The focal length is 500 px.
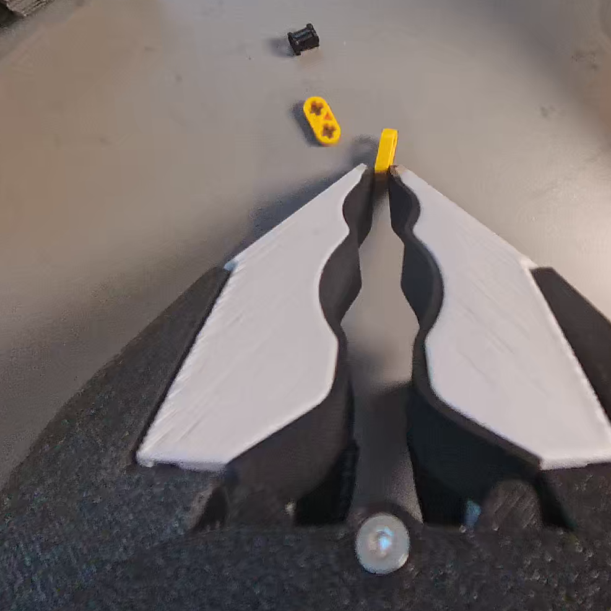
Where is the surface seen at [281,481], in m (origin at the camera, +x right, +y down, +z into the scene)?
(-0.002, 0.023, 0.074)

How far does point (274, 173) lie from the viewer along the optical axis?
0.498 feet

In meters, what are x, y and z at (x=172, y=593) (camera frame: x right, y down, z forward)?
(-0.012, 0.026, 0.056)

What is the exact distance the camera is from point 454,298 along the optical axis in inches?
3.39

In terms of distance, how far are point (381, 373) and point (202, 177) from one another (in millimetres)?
80

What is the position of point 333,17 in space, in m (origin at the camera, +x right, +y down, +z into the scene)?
(0.009, -0.094, 0.149)

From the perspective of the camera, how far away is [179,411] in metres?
0.076

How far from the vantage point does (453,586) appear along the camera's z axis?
0.171 ft

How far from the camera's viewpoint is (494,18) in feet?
0.479

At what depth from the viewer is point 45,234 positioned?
0.155 metres

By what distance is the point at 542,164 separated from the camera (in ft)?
0.482

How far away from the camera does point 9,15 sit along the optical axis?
0.140m

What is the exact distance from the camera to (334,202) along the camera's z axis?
0.113 meters
